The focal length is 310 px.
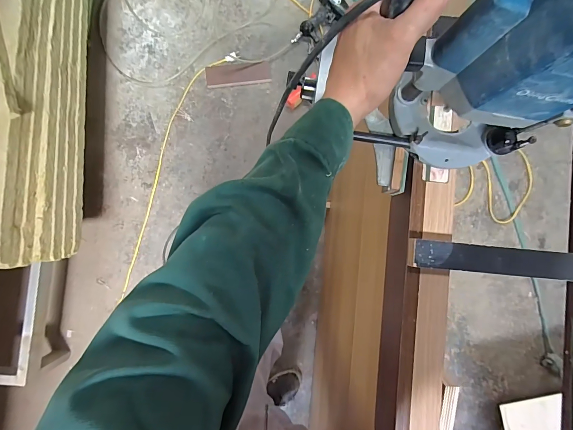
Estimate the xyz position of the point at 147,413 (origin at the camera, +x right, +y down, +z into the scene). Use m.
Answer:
(-0.071, 0.102, 0.161)

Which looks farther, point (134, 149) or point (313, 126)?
point (134, 149)

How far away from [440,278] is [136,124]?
3.925ft

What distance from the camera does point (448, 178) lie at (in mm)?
410

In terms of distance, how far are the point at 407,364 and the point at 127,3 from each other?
1.50 m

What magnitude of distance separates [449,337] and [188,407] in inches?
51.63

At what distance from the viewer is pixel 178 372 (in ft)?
0.59

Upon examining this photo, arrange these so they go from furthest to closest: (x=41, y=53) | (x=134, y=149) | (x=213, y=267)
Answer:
1. (x=134, y=149)
2. (x=41, y=53)
3. (x=213, y=267)

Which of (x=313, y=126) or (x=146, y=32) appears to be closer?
(x=313, y=126)

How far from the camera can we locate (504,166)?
122.6 cm

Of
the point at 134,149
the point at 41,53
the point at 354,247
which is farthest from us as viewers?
the point at 134,149

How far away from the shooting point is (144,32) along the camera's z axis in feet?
3.96

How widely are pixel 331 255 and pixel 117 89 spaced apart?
1023 millimetres

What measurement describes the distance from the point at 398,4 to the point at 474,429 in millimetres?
1490

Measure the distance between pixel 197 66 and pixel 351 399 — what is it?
121.2cm

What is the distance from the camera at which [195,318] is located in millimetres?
201

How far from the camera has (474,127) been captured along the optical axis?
405 millimetres

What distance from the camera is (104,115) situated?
1.20 m

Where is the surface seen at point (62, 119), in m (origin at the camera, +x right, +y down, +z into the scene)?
(-0.653, -0.280, 0.911)

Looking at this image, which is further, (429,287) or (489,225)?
(489,225)

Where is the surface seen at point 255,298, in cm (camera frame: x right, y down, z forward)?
(-2.2, 5.9, 22.0)

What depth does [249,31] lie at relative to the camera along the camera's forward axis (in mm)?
1226

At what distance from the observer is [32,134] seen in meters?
0.84
